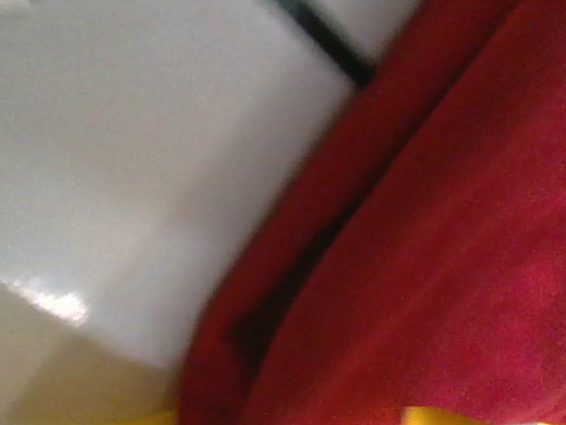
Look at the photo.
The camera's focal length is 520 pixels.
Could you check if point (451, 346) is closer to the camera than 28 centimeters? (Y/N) Y
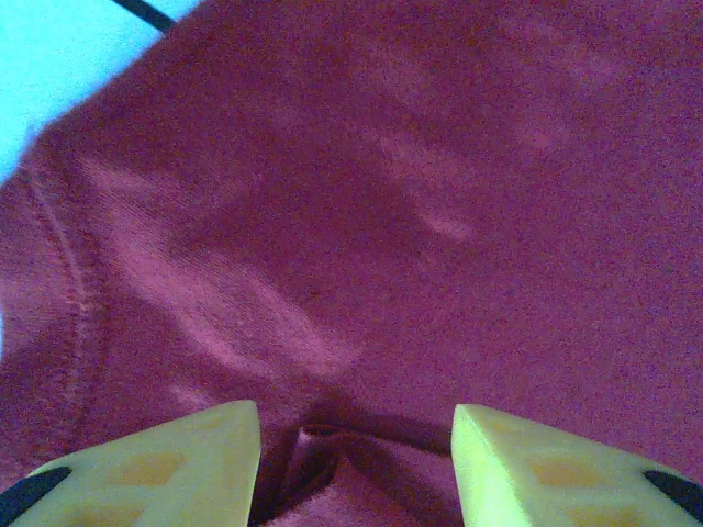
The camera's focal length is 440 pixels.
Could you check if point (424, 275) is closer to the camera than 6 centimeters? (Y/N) N
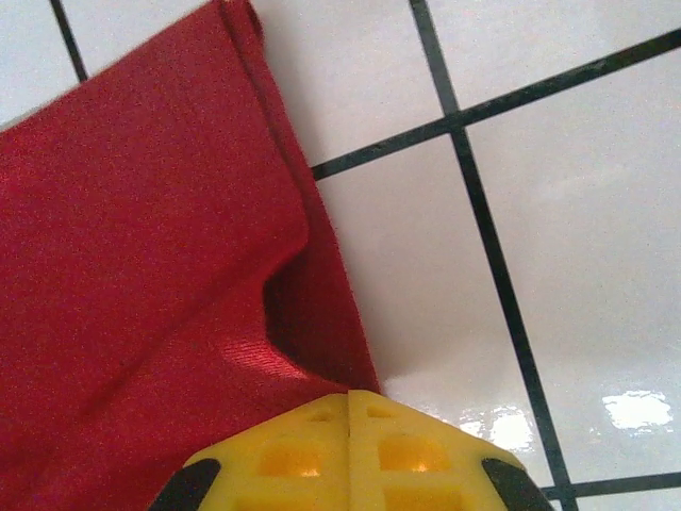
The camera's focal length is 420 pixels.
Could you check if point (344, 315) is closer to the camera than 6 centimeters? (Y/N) N
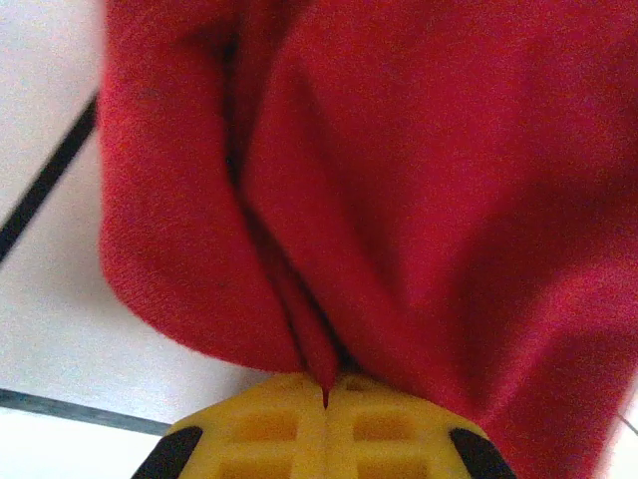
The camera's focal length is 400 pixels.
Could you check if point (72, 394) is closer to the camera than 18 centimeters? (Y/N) Y
